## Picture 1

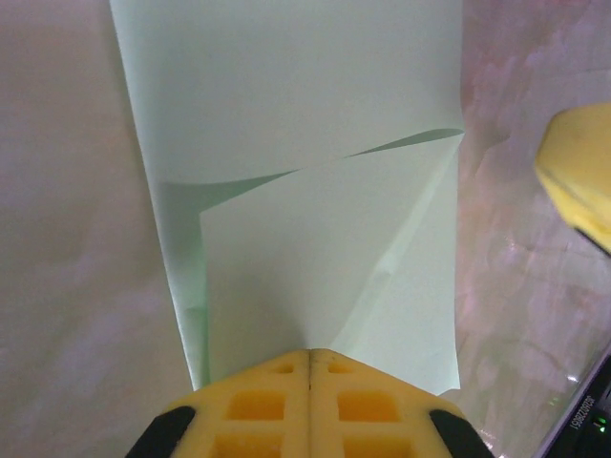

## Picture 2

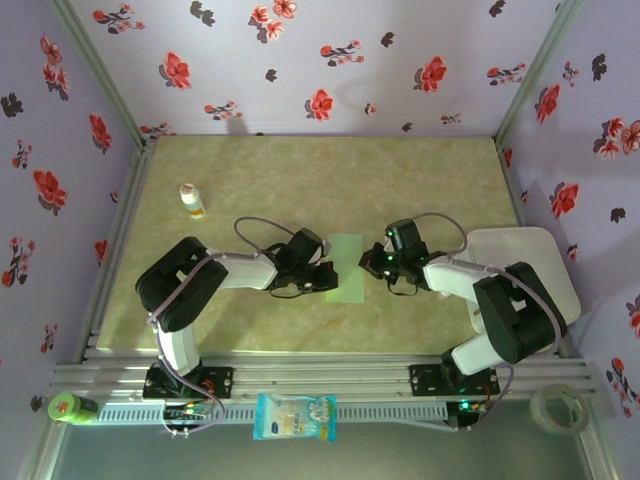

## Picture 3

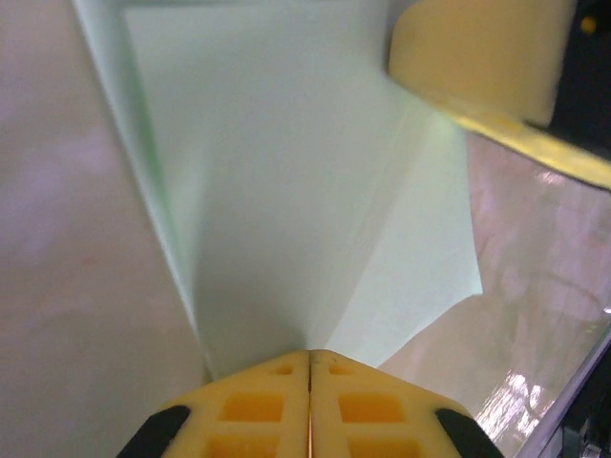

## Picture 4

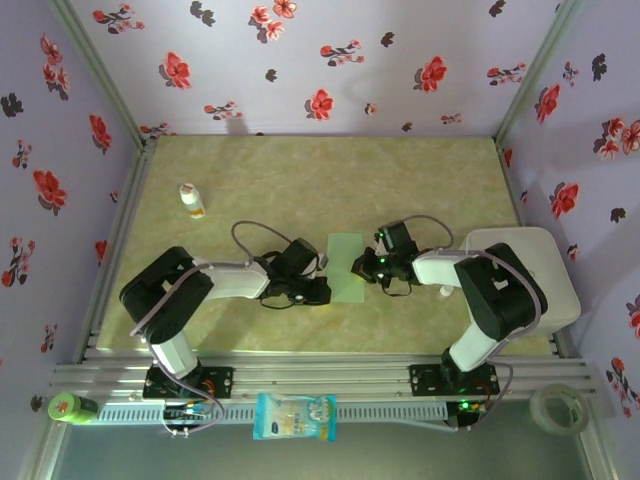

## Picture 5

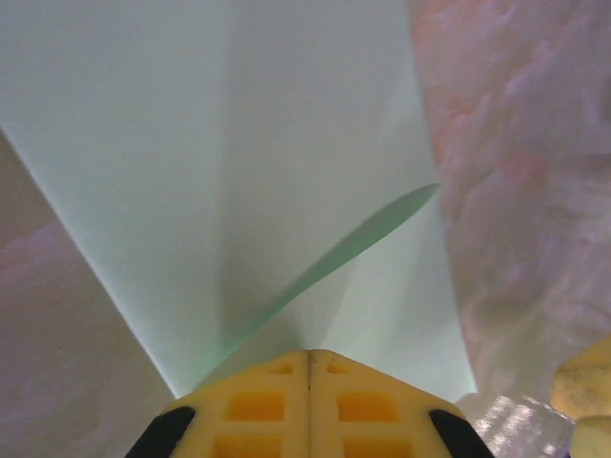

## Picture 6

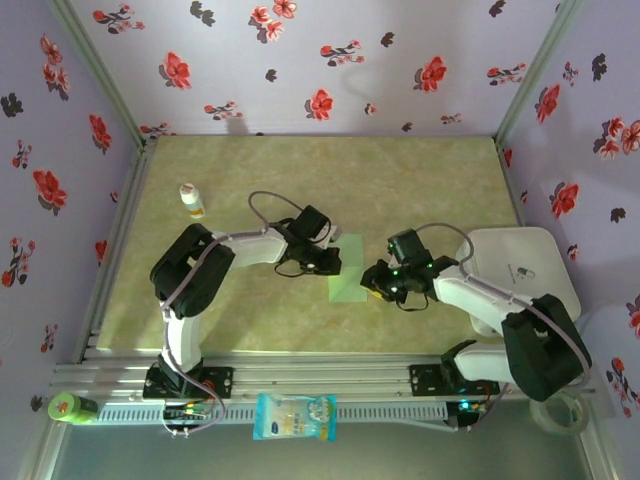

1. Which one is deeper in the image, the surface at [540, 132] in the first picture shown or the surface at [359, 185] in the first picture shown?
The surface at [540, 132] in the first picture shown
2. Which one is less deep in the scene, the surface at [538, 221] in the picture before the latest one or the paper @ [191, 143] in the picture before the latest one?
The paper @ [191, 143] in the picture before the latest one
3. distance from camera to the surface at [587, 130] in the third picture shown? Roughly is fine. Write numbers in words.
Six centimetres
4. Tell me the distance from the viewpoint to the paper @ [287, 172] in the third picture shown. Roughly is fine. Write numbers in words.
Eight centimetres
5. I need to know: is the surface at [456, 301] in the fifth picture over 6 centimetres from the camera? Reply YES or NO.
YES
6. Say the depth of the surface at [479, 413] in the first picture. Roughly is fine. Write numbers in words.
Eighteen centimetres
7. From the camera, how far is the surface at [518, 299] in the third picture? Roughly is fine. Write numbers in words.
Seventeen centimetres
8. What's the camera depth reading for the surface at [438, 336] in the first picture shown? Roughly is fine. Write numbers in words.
Fourteen centimetres
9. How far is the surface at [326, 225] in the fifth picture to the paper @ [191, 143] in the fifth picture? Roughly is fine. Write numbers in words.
Four centimetres
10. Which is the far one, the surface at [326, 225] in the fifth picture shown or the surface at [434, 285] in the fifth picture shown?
The surface at [434, 285] in the fifth picture shown
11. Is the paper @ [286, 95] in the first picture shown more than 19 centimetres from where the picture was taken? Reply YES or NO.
NO
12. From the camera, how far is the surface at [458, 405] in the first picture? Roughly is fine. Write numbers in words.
Sixteen centimetres
